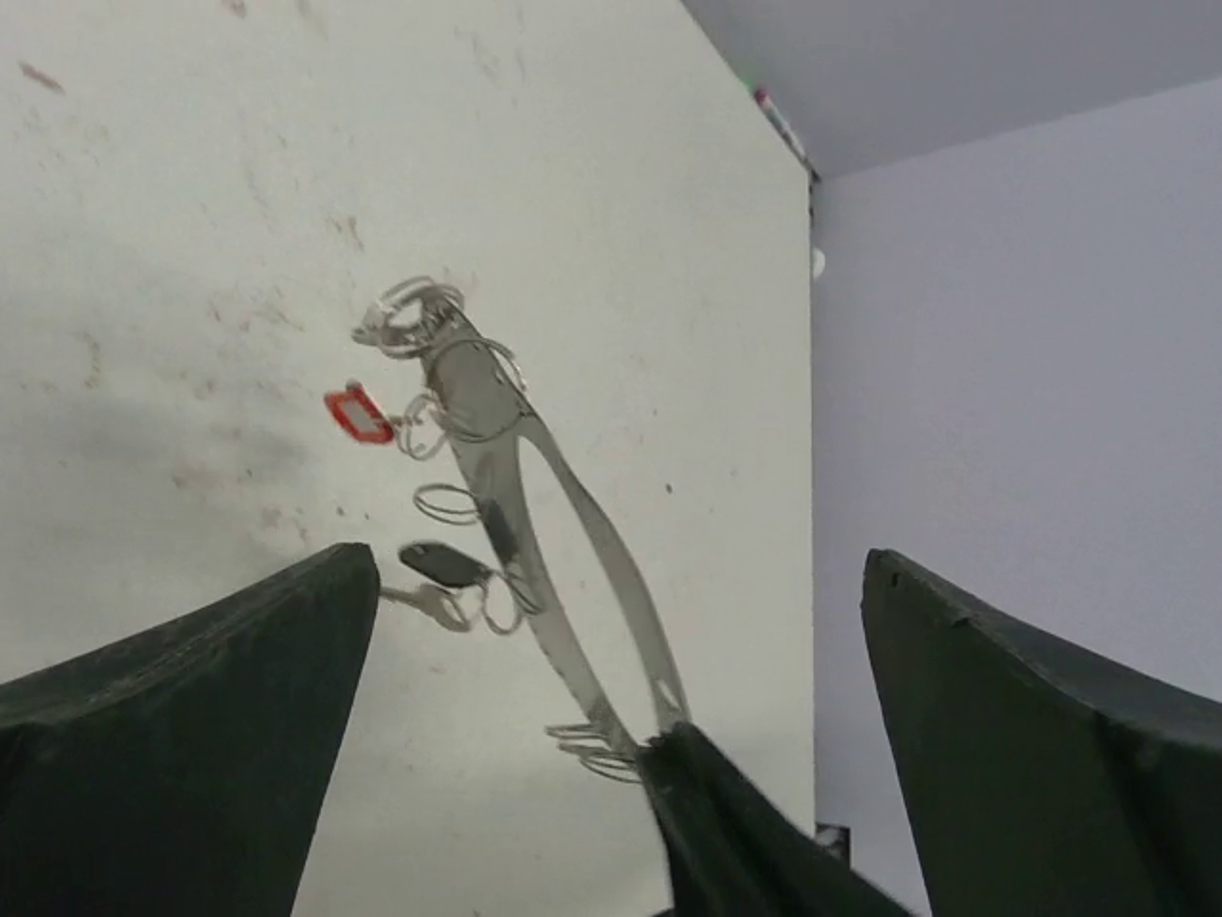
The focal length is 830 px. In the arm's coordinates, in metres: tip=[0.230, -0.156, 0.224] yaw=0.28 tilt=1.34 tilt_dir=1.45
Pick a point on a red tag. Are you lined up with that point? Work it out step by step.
Red tag: pixel (354, 409)
Spot straight below the gripper: (46, 595)
Gap right in the image ≈ 0.109 m
Gap up in the image ≈ 0.090 m
Image right, in the arm's axes = (cos(yaw), sin(yaw)) = (cos(0.28), sin(0.28)) = (0.961, 0.276)
Image up, in the arm's axes = (-sin(yaw), cos(yaw)) = (-0.276, 0.961)
Move = gap right · image right + gap up · image up = 0.109 · (0.961, 0.276) + 0.090 · (-0.276, 0.961) = (0.080, 0.117) m
Goal = tip + move = (0.230, -0.156) + (0.080, 0.117) = (0.310, -0.039) m
Distance to move = √(0.080² + 0.117²) = 0.142 m
Lined up (within 0.02 m)? 0.142 ≥ 0.02, so no
